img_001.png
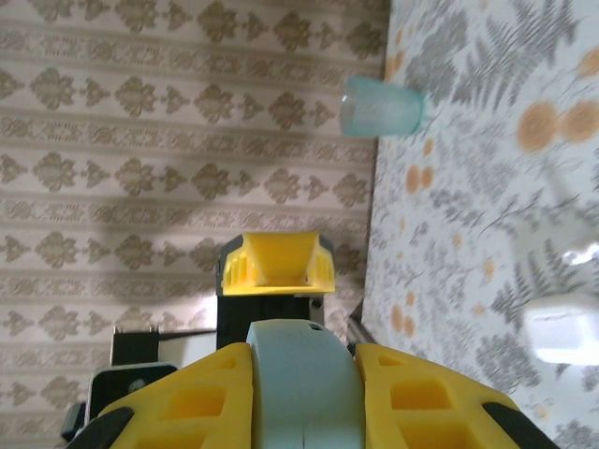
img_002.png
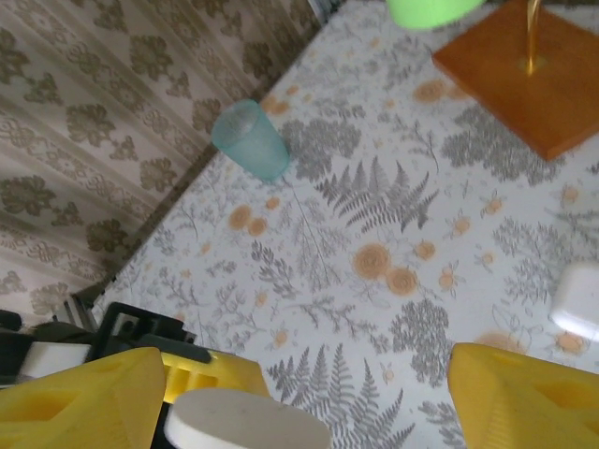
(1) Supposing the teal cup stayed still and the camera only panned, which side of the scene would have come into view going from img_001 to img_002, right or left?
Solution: right
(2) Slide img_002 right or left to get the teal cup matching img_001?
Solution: right
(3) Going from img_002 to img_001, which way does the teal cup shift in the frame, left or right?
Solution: right
